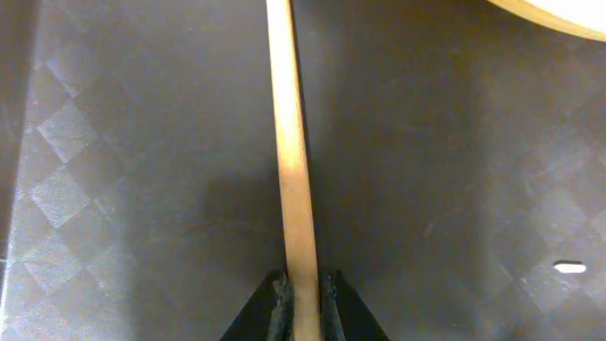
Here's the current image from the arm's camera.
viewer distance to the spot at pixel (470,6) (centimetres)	9.7
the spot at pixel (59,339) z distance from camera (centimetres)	9.7
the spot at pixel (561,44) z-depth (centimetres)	9.7
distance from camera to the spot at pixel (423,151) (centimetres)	9.8
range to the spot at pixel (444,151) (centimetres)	9.7
